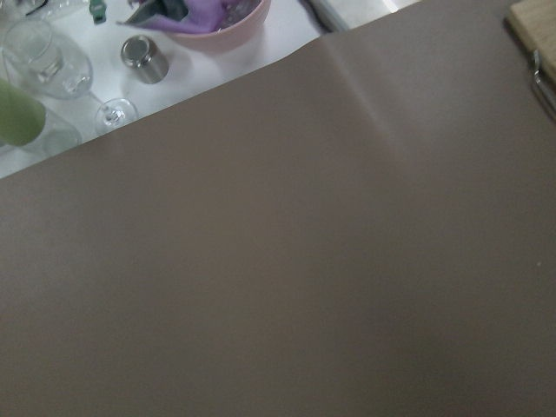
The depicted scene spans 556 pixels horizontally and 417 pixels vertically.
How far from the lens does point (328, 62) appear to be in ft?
1.57

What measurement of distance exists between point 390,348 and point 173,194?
0.940ft

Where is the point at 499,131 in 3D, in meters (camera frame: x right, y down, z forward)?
(0.240, -0.086, 0.438)

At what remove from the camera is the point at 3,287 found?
46.1cm

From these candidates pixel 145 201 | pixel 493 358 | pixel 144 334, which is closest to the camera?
pixel 493 358

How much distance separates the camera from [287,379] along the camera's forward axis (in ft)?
1.33

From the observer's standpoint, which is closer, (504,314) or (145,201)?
(504,314)

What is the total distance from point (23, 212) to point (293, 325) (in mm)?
346

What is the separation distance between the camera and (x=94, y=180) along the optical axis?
0.48 meters

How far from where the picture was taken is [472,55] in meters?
0.46

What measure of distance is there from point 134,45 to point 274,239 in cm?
34.5

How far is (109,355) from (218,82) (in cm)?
37.0

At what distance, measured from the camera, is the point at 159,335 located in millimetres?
429

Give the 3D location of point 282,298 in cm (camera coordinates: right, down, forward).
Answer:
(0.4, 9.2, 42.4)

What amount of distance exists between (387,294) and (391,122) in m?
0.19

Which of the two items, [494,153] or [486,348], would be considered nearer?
[486,348]

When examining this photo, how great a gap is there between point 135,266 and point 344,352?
0.24 meters

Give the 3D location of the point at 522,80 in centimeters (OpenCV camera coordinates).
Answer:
(27.2, -14.5, 44.8)

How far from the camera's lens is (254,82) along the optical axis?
484mm

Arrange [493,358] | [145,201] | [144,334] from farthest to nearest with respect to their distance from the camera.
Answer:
[145,201] > [144,334] > [493,358]

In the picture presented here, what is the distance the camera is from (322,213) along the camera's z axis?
1.442 feet

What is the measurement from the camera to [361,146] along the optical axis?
1.481 feet

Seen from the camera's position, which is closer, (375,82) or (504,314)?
(504,314)
